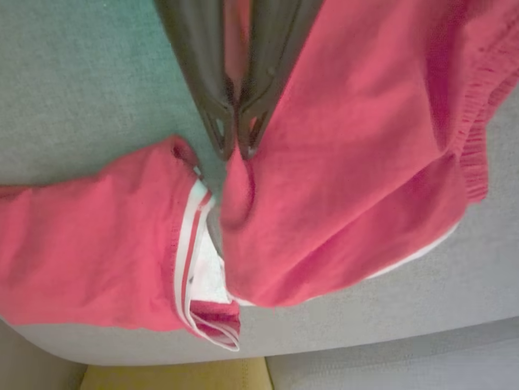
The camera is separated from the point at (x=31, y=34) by 11.9 cm.
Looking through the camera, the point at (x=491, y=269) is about 24.7 cm away.
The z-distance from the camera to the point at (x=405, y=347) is 46.9 cm.
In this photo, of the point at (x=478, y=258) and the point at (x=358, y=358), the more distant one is the point at (x=358, y=358).
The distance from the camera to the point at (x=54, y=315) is 21.1 cm.
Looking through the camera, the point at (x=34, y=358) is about 37.2 cm away.
